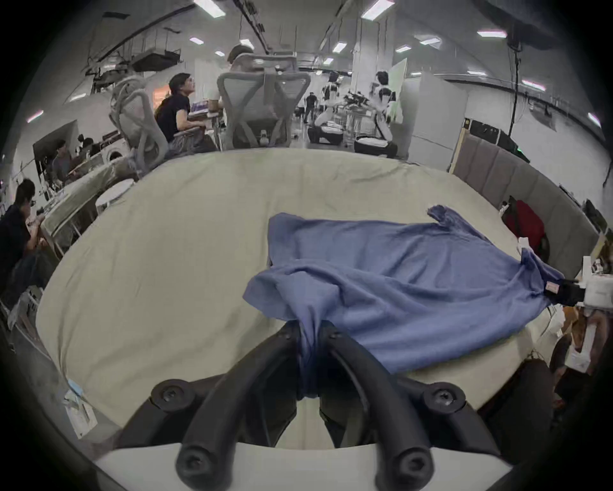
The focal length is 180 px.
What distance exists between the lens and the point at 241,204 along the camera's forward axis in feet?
1.442

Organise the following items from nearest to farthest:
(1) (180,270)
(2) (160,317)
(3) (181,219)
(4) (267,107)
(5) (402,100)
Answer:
(2) (160,317)
(1) (180,270)
(3) (181,219)
(4) (267,107)
(5) (402,100)

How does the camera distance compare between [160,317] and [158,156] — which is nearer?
[160,317]

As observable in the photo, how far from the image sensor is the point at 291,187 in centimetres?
52.8

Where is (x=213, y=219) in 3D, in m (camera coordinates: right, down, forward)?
(-0.219, -0.063, 0.387)

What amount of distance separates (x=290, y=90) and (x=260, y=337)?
3.777 feet

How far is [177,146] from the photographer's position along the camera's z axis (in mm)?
1013

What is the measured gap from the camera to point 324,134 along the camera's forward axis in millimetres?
3064

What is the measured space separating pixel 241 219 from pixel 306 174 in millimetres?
333

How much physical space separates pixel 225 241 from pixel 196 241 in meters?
0.066

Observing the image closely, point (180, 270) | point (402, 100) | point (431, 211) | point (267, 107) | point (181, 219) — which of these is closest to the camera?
point (180, 270)

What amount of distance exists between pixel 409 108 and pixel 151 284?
12.513 feet

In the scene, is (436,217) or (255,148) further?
(255,148)

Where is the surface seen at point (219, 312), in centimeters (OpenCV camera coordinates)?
(-12.3, 9.3, 22.6)

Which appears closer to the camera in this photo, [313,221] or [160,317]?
[160,317]

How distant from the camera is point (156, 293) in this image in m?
0.231

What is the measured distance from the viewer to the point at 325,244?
0.290 metres

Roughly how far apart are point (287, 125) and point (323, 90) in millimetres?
2652

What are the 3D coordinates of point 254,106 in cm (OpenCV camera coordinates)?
(-29.8, -79.2, 80.9)

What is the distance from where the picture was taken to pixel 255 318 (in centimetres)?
22.7

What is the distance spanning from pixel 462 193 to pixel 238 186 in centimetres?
107.9

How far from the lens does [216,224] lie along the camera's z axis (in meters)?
0.372

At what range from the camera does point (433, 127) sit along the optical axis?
7.018 feet
